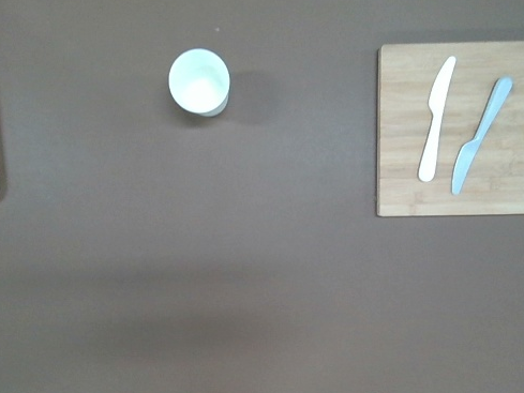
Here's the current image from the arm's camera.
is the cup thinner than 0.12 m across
Yes.
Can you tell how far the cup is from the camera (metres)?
0.547
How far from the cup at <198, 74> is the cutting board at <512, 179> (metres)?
0.466
